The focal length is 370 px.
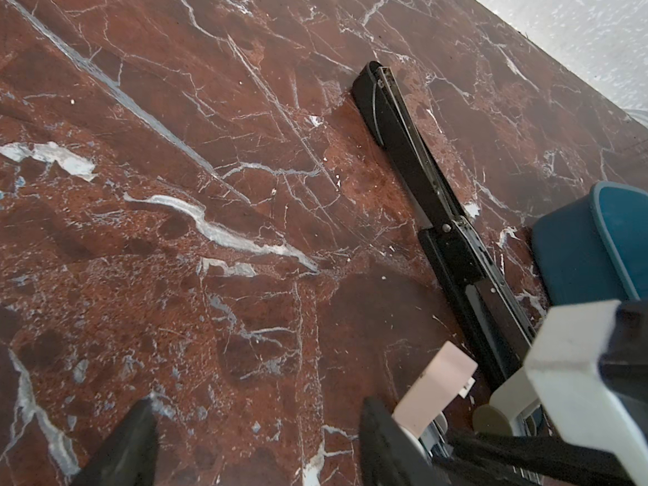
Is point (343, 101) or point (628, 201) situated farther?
point (628, 201)

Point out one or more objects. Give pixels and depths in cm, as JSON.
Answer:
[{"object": "long black stapler", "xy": [412, 175], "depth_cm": 31.6}]

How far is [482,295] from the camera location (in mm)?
304

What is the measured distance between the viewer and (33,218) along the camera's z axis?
16.1 centimetres

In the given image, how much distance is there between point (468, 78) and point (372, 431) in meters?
0.468

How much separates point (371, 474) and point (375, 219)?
21.9 cm

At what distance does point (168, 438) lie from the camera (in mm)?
171

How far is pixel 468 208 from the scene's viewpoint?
0.374 m

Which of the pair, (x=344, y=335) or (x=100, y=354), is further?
(x=344, y=335)

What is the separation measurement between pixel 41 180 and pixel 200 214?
0.085 meters

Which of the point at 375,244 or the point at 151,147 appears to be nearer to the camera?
the point at 151,147

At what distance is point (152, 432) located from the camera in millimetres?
92

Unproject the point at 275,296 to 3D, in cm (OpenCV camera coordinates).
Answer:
(-3.1, 2.9, 22.7)

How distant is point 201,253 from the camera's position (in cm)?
20.7

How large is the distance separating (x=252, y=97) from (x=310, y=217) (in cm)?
9.4

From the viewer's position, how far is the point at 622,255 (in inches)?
18.62

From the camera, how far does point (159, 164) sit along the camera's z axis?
0.682 feet

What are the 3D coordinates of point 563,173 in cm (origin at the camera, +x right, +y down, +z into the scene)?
(28.7, -8.4, 51.9)
